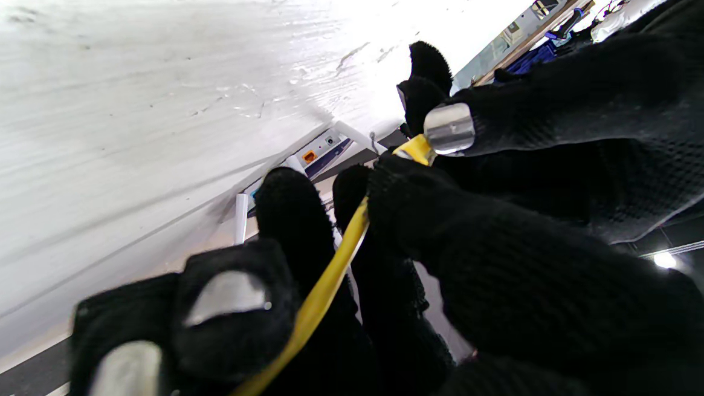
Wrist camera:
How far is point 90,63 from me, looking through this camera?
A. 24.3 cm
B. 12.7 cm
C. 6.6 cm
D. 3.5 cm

B.

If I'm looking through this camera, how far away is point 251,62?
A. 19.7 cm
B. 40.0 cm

A.

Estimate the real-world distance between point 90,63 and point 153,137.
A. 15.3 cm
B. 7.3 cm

B.

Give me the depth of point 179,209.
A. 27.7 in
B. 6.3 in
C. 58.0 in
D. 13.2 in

D.

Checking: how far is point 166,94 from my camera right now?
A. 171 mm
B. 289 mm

A.

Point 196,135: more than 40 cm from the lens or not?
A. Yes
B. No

B.

